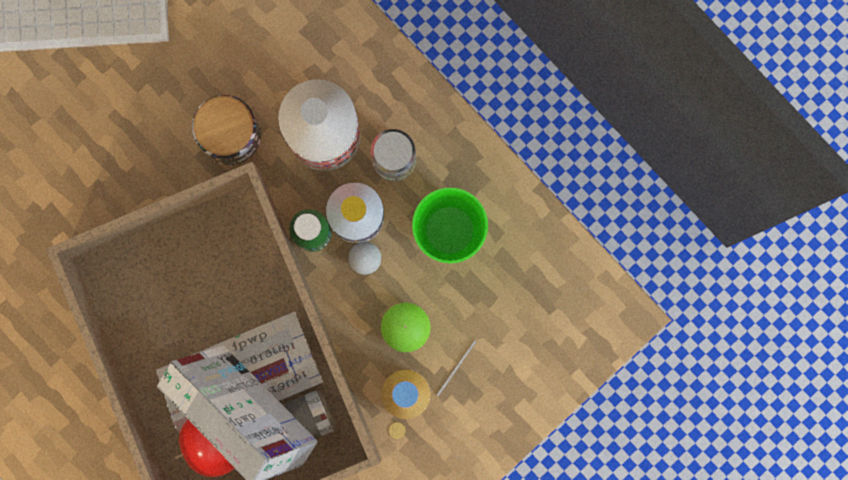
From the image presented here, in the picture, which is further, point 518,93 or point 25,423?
point 518,93

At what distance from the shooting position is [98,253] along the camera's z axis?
11.521 feet

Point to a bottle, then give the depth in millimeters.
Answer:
(405, 394), 3335 millimeters

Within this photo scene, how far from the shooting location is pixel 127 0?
3516 millimetres

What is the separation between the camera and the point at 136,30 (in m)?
3.511

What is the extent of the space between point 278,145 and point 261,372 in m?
0.289

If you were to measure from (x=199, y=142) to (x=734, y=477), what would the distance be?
1.245 m

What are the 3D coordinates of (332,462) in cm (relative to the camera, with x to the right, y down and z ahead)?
(-11.1, 27.0, 349.8)

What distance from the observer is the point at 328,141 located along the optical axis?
3265 millimetres

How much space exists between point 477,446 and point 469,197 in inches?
12.38

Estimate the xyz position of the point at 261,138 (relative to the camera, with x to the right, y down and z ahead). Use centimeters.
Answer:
(-19.8, -12.4, 352.1)

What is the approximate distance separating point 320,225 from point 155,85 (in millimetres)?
300

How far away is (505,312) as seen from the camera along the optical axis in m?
3.510

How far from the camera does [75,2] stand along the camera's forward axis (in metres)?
3.513

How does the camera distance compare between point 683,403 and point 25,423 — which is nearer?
point 25,423

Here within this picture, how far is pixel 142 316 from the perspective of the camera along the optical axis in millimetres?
3508

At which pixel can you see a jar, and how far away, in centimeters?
(226,129), 339.2 centimeters

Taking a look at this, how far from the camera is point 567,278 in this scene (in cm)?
351.2
